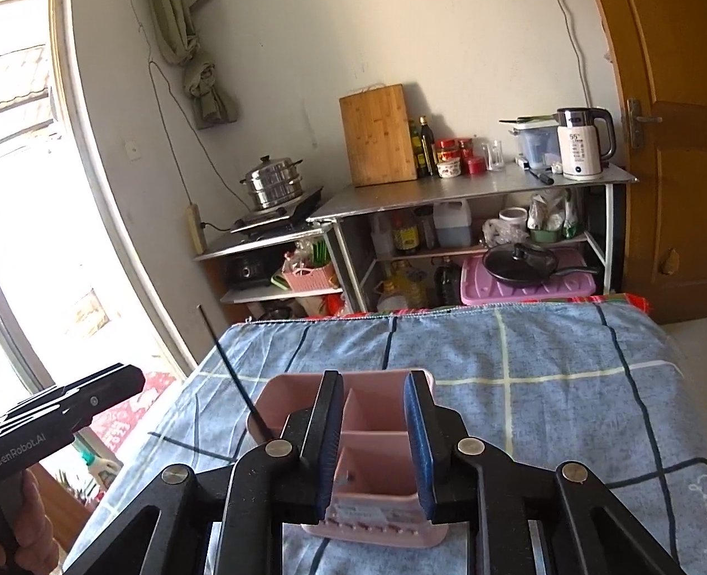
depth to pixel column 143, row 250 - 4 feet
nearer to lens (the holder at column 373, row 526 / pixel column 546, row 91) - the holder at column 373, row 526
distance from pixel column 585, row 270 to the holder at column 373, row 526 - 4 feet
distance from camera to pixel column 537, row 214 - 4 feet
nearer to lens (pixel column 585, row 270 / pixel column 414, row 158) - pixel column 585, row 270
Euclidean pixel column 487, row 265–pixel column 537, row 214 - 1 foot
